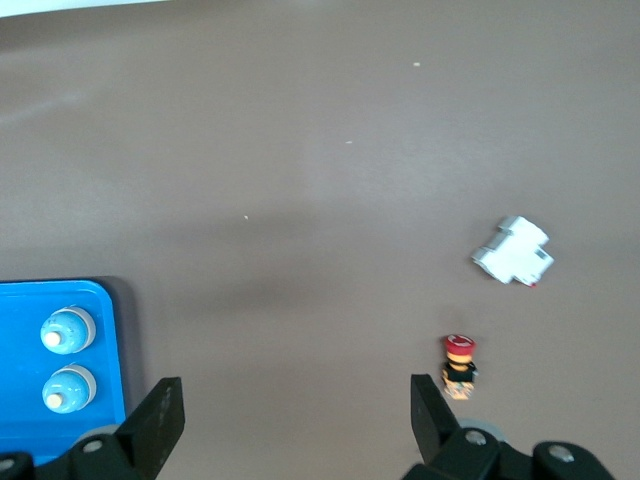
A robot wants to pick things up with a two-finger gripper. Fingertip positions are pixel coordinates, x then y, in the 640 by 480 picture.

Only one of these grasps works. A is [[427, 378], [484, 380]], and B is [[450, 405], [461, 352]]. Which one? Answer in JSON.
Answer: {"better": "A", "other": "finger_hits_object"}

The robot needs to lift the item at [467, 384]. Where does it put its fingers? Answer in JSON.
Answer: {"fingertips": [[435, 362], [479, 365]]}

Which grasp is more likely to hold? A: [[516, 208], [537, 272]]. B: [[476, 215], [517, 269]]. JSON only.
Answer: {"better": "A", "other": "finger_hits_object"}

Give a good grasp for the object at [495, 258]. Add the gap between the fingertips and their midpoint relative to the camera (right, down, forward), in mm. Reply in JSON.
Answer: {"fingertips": [[478, 272], [515, 212]], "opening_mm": 90, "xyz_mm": [225, 2, 497]}

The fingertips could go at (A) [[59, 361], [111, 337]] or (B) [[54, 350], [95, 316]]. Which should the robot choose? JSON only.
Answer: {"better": "B", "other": "slips"}

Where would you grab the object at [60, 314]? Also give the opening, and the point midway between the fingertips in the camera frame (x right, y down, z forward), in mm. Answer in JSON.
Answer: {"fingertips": [[57, 302], [86, 355]], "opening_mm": 83, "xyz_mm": [-349, 122, 535]}

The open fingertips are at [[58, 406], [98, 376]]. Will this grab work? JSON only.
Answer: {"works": true}

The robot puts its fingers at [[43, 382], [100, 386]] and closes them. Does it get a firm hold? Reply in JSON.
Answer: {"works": true}

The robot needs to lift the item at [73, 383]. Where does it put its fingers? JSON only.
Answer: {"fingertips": [[51, 366], [96, 404]]}

